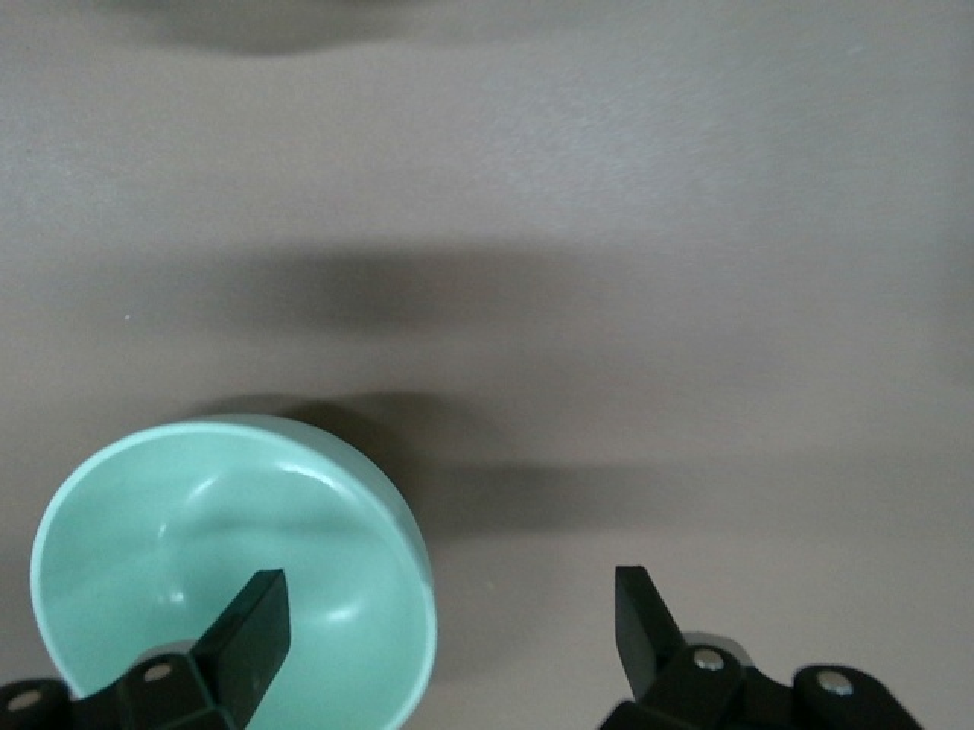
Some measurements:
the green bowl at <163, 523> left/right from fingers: Left by 11.6 centimeters
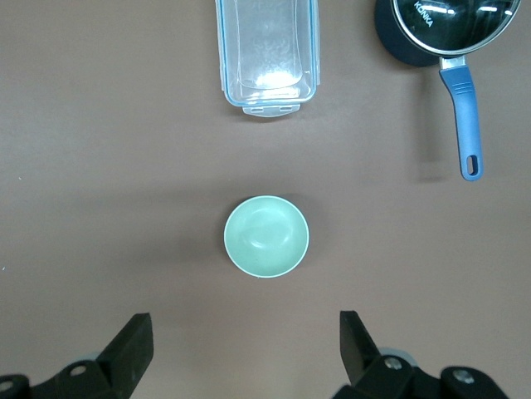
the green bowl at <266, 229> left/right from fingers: Right by 1.3 centimeters
